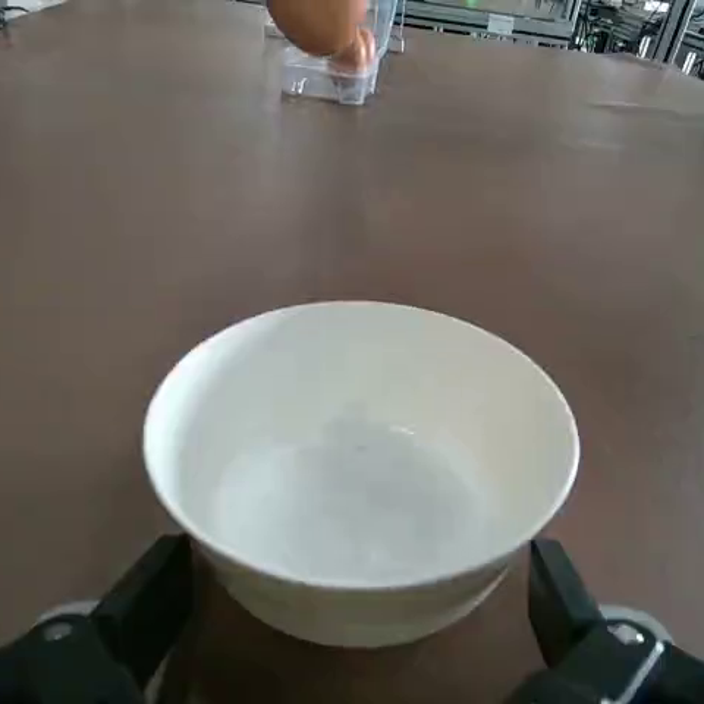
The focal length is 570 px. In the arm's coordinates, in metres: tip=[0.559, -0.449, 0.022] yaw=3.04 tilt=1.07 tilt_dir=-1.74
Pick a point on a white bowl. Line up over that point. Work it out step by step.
White bowl: pixel (360, 470)
Spot straight below the gripper: (358, 574)
Offset right in the image: about -0.002 m
Offset up in the image: about 0.036 m
Image right, in the arm's axes = (cos(yaw), sin(yaw)) = (cos(3.04), sin(3.04)) = (-0.995, 0.101)
Image up, in the arm's axes = (-sin(yaw), cos(yaw)) = (-0.101, -0.995)
Move = offset right * image right + offset up * image up = -0.002 * (-0.995, 0.101) + 0.036 * (-0.101, -0.995) = (-0.002, -0.036) m
New position = tip + move = (0.559, -0.449) + (-0.002, -0.036) = (0.557, -0.485) m
Length of the move = sqrt((-0.002)^2 + (-0.036)^2) = 0.036 m
Lined up to begin with (within 0.02 m)? 0.036 >= 0.02, so no
